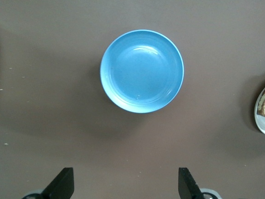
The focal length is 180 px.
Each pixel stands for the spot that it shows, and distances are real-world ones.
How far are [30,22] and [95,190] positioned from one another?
0.50 m

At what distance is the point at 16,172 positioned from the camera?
0.53 meters

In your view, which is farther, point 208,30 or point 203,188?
point 203,188

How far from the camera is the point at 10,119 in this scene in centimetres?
47.6

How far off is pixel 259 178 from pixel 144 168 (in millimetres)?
401

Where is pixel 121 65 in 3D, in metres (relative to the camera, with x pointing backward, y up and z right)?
(-0.435, 0.082, -0.025)

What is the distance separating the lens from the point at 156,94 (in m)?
0.46

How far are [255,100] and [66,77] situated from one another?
51.3 centimetres

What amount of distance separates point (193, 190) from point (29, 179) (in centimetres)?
58.8

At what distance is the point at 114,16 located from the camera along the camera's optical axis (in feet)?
1.33

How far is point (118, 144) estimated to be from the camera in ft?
1.69

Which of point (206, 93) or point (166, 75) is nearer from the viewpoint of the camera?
point (166, 75)

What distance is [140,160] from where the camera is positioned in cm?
53.6

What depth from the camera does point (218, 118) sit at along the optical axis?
49.9 cm

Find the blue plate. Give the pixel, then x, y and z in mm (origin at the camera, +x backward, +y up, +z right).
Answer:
(142, 71), at (-442, 69, 24)

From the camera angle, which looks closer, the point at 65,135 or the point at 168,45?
the point at 168,45

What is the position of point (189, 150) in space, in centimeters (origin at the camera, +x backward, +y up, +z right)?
(-53.1, -15.5, 17.3)

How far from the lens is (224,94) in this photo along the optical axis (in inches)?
18.71
